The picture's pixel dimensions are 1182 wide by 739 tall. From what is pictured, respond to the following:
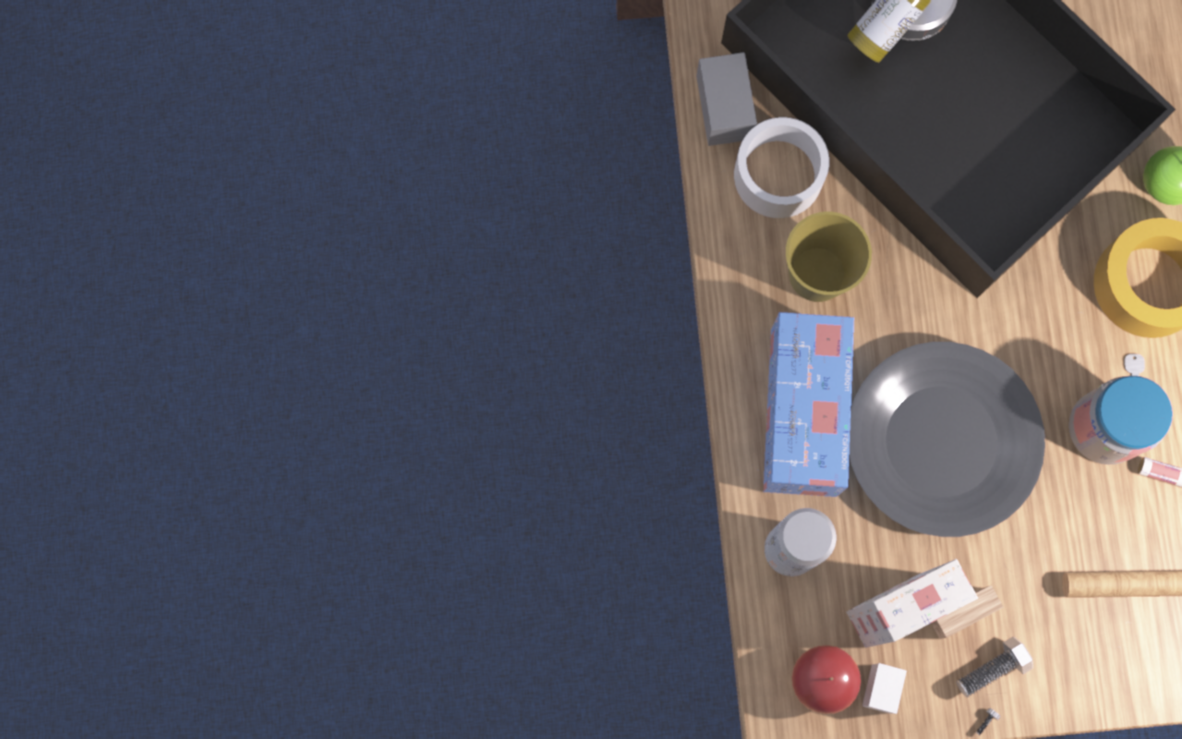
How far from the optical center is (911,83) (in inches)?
68.71

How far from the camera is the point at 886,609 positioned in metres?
1.481

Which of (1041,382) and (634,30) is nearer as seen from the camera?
(1041,382)

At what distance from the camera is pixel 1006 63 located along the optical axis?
1.750 m

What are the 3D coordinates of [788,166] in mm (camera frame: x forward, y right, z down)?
(1730, 205, -211)

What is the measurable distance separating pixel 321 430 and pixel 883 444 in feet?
3.443

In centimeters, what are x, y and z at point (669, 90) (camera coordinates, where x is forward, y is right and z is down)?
(256.1, 12.2, -43.1)

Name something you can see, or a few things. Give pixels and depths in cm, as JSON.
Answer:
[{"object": "plate", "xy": [946, 439], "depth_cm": 166.9}]

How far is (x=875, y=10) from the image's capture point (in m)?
1.690

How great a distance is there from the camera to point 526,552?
2420mm

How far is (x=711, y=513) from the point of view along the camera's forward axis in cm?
243.1

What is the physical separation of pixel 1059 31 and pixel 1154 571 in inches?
22.04

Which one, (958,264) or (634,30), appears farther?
(634,30)

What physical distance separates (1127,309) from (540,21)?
47.85 inches

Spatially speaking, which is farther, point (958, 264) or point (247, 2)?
point (247, 2)

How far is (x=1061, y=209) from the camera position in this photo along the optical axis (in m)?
1.643

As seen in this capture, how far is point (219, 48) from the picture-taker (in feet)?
8.447

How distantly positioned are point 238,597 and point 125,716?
9.04 inches
